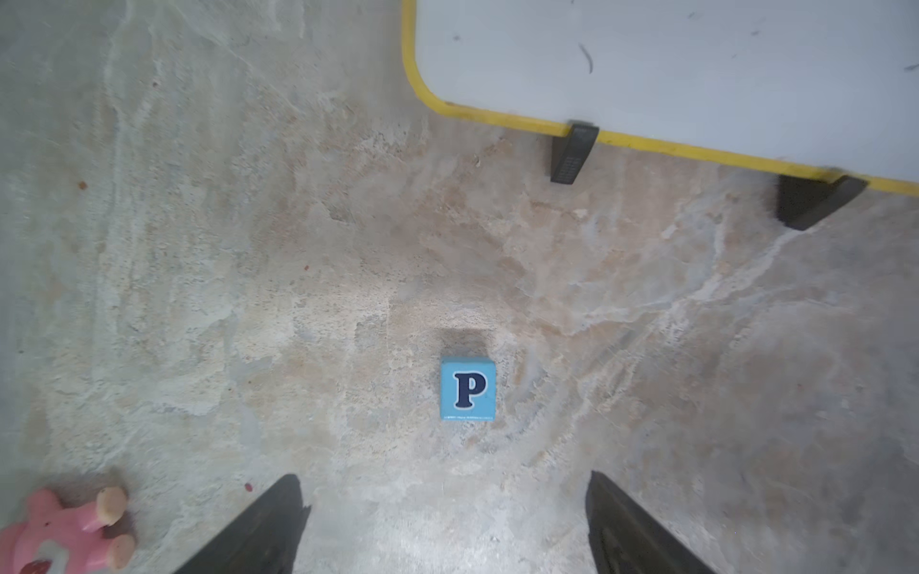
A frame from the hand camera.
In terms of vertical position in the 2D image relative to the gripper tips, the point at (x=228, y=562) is further down.
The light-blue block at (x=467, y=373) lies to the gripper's right.
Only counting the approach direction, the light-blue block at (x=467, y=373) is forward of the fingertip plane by 6.6cm.
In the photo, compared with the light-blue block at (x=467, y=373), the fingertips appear lower.
